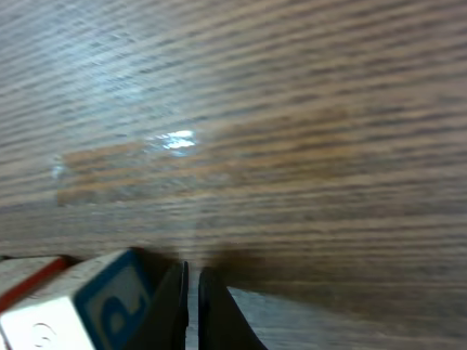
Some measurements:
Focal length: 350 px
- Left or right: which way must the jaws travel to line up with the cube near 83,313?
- left
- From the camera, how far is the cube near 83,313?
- 9 cm
